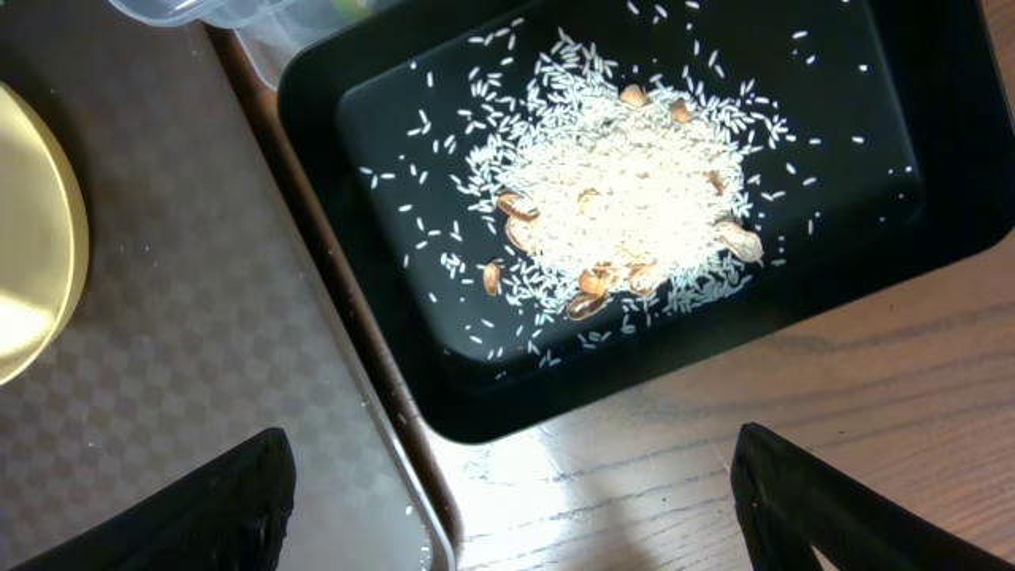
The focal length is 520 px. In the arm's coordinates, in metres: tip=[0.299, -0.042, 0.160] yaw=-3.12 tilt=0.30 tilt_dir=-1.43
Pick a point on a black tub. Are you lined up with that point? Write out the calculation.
Black tub: at (907, 205)
Going straight down, the gripper lands at: (516, 307)
Gap right in the picture ~ 0.189 m
Gap up in the picture ~ 0.054 m
Picture right, in the arm's axes = (cos(yaw), sin(yaw)) = (cos(-3.12), sin(-3.12)) = (-1.000, -0.022)
Picture up, in the arm's axes = (-sin(yaw), cos(yaw)) = (0.022, -1.000)
Move = gap right * picture right + gap up * picture up = 0.189 * (-1.000, -0.022) + 0.054 * (0.022, -1.000) = (-0.188, -0.058) m
New position = tip + move = (0.299, -0.042) + (-0.188, -0.058) = (0.111, -0.100) m
Length of the move = sqrt((-0.188)**2 + (-0.058)**2) = 0.197 m
Lined up (within 0.02 m)? 0.197 >= 0.02, so no
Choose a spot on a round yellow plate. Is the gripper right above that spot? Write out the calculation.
Round yellow plate: at (43, 222)
Going straight down, the gripper lands at: (516, 307)
Gap right in the picture ~ -0.247 m
Gap up in the picture ~ 0.040 m
Picture right, in the arm's axes = (cos(yaw), sin(yaw)) = (cos(-3.12), sin(-3.12)) = (-1.000, -0.022)
Picture up, in the arm's axes = (-sin(yaw), cos(yaw)) = (0.022, -1.000)
Move = gap right * picture right + gap up * picture up = -0.247 * (-1.000, -0.022) + 0.040 * (0.022, -1.000) = (0.248, -0.035) m
New position = tip + move = (0.299, -0.042) + (0.248, -0.035) = (0.547, -0.077) m
Length of the move = sqrt(0.248**2 + (-0.035)**2) = 0.250 m
Lined up (within 0.02 m)? 0.250 >= 0.02, so no
